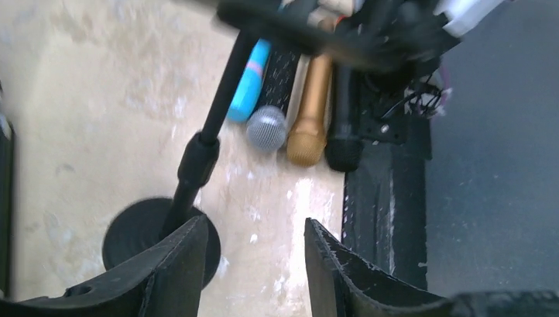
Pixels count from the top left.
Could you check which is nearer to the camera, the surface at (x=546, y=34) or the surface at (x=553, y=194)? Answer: the surface at (x=553, y=194)
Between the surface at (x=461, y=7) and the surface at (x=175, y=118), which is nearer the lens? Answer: the surface at (x=461, y=7)
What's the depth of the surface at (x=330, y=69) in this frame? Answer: roughly 46.9 centimetres
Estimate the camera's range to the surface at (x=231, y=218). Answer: roughly 39.3 centimetres
